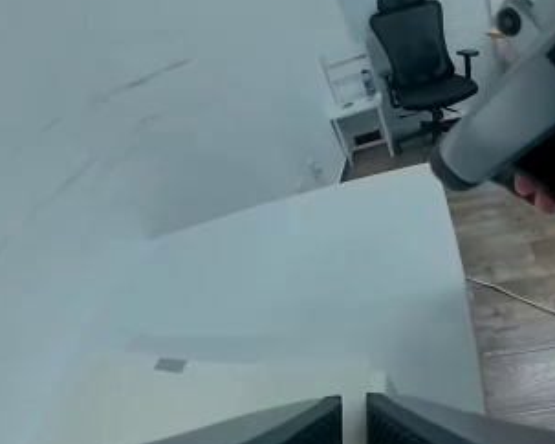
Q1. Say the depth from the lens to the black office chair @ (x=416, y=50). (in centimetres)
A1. 170.6 centimeters

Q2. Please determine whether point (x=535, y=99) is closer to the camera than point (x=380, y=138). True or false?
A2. true

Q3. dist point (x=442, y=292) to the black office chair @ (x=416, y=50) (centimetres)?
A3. 216.7 centimeters

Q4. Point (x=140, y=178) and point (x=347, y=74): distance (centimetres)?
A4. 202.9 centimeters

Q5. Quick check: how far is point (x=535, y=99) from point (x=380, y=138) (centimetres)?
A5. 241.3 centimeters

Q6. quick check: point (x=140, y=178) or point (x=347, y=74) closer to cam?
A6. point (x=140, y=178)

